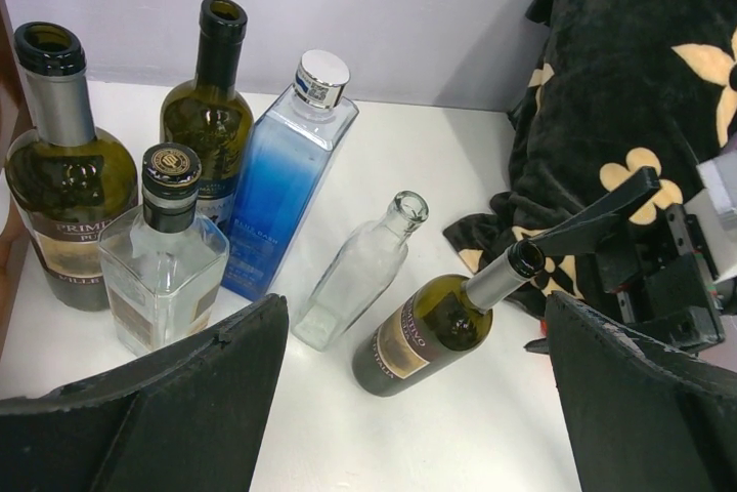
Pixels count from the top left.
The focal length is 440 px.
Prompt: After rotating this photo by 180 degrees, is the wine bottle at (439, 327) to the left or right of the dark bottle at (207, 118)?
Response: left

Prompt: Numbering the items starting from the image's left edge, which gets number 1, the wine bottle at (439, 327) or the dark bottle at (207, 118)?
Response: the dark bottle

